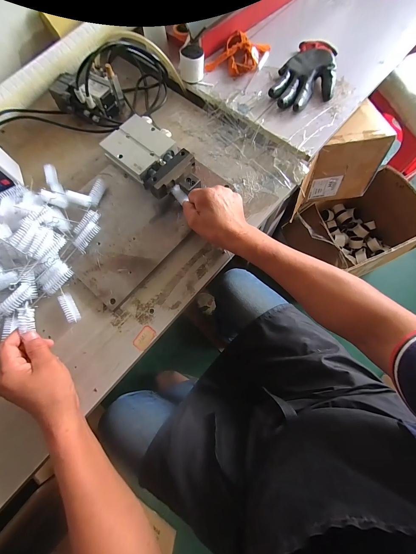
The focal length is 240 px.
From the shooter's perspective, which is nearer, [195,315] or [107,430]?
[107,430]

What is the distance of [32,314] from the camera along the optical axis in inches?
13.89

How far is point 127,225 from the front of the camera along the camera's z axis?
1.434 ft

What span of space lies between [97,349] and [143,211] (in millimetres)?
257

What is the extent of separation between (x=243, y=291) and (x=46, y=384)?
38.6 centimetres

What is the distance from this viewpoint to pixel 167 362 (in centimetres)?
106.2

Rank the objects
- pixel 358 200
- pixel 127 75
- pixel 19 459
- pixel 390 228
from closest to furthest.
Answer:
1. pixel 19 459
2. pixel 127 75
3. pixel 390 228
4. pixel 358 200

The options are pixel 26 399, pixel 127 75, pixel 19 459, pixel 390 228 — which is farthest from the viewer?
pixel 390 228

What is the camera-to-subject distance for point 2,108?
471mm

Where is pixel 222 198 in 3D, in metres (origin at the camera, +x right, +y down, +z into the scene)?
(0.022, -0.121, 0.362)

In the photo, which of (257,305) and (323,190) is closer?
(257,305)

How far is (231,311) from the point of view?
0.565 m

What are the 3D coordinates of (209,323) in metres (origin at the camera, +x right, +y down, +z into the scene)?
(0.005, 0.200, 1.025)

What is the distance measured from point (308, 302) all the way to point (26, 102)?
0.674m

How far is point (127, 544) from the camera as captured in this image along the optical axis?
27.5 cm

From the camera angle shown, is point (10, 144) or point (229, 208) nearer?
point (229, 208)

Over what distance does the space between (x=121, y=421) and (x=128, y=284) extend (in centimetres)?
31.4

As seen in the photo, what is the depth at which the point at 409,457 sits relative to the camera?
0.762 feet

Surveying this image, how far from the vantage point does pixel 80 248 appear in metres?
0.410

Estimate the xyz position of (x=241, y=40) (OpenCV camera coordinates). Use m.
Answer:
(0.075, -0.530, 0.529)

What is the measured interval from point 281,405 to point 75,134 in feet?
2.335

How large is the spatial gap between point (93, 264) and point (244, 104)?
0.452m

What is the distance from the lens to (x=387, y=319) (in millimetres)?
284
